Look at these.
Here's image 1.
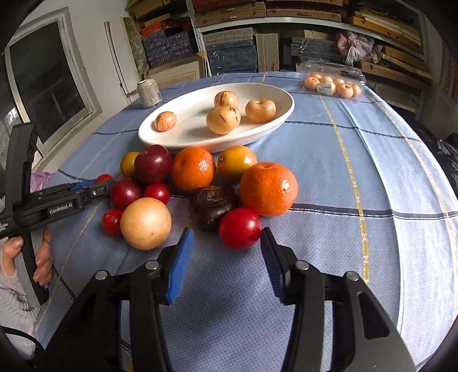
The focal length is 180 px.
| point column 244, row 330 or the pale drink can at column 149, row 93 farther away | the pale drink can at column 149, row 93 |
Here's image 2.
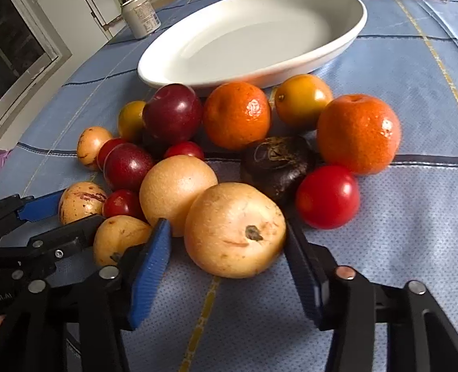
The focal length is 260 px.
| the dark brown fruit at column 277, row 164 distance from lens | 0.133 meters |
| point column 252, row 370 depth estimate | 0.097 meters |
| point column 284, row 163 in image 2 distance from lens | 0.132 meters |
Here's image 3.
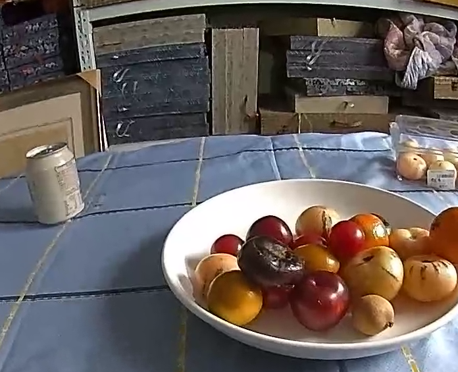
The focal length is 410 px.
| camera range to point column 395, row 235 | 0.322 meters |
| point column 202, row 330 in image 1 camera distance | 0.092 meters |
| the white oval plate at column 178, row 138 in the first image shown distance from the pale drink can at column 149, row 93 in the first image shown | 0.314 meters |
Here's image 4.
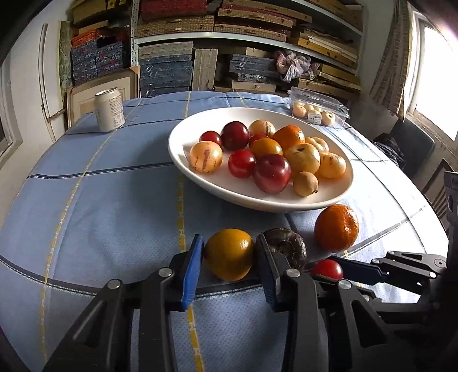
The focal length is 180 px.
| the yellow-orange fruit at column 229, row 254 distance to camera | 0.109 meters |
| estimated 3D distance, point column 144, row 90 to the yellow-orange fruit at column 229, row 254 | 1.379 meters |
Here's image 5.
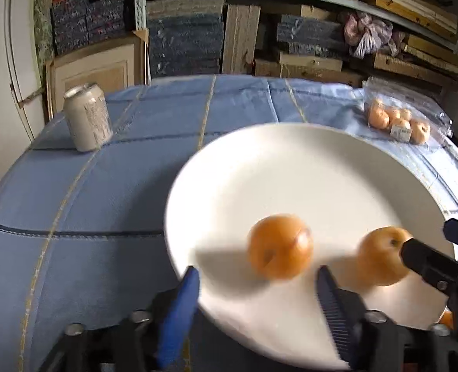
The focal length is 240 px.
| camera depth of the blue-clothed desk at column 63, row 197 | 0.237 meters |
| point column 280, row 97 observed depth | 0.424 meters |
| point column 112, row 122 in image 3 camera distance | 1.445 meters |
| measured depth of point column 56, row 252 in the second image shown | 0.119 meters |
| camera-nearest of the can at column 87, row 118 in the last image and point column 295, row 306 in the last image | point column 295, row 306 in the last image |
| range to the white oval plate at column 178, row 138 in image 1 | 0.259 meters |
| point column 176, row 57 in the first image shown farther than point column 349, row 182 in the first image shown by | 1.064 meters |
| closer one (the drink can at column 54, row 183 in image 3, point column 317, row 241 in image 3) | point column 317, row 241 in image 3 |
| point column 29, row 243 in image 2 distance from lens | 0.108 meters |
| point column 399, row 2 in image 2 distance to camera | 0.227 meters |
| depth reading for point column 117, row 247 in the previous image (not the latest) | 0.132 meters |
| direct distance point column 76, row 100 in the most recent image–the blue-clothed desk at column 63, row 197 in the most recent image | 0.127 meters |
